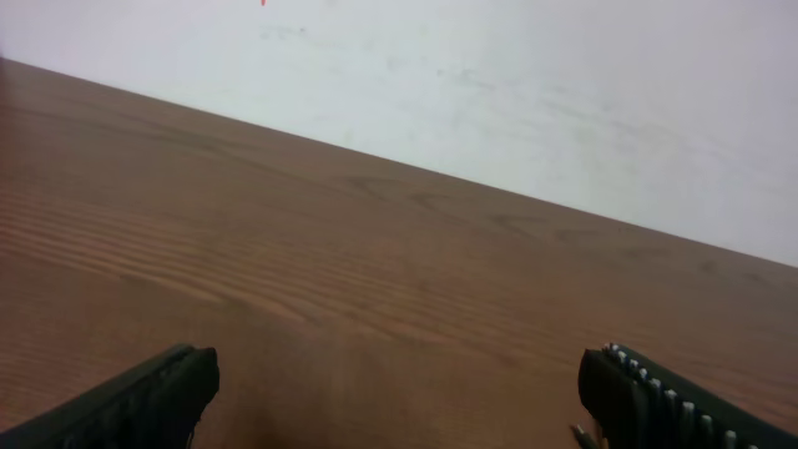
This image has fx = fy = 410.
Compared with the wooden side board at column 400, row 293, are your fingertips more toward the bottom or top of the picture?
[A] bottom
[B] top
[A]
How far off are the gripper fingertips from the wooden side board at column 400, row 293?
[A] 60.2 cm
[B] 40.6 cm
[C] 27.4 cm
[C]
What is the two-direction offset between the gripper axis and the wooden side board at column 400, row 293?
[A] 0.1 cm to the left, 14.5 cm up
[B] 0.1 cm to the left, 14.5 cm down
[B]
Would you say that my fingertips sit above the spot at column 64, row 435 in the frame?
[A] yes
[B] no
[A]
